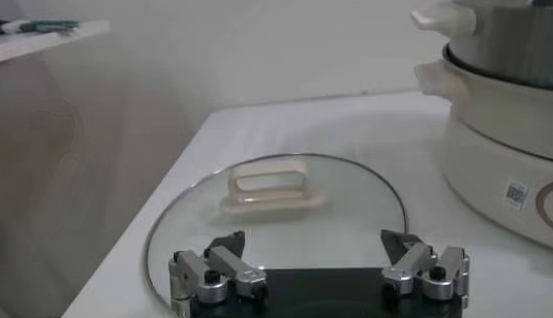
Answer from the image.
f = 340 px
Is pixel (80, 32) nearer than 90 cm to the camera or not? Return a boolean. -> True
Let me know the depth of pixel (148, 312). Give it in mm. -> Roughly 297 mm.
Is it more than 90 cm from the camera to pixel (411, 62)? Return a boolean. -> False
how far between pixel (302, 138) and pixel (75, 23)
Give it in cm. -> Roughly 38.1 cm.
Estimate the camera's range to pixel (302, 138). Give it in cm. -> Roughly 55.2 cm.
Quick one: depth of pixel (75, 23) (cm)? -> Roughly 51.8 cm.
